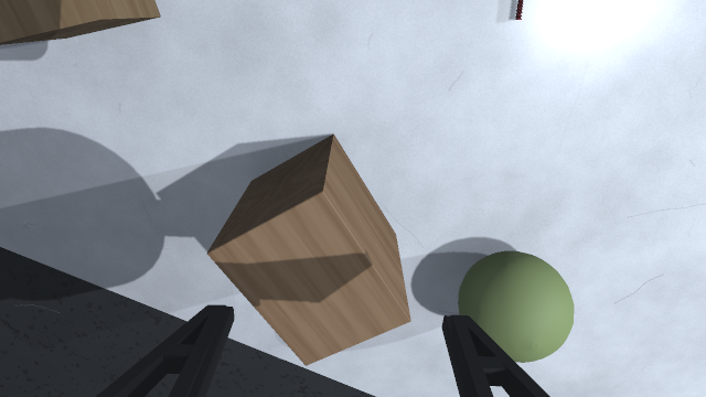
1. how far should the hand go to the side and up or down to be in front of the point at (463, 0)
Roughly is fine.
Right: 5 cm, then up: 8 cm
2. With 6.2 cm more along my pointing direction, would I still be short of the point at (702, 330)?
Yes
3. Lining up with the point at (702, 330) — what's the left/right and up/down move for the gripper? Roughly is fine.
Right: 23 cm, then down: 11 cm
4. Going 7 cm along the direction the fingers point: short of the block located at (314, 254) still?
No
5. On which side, left or right, of the fingers is the ball located at (519, 303)?
Right
6. Please say whether the block located at (314, 254) lies to the right of the robot's hand.
No
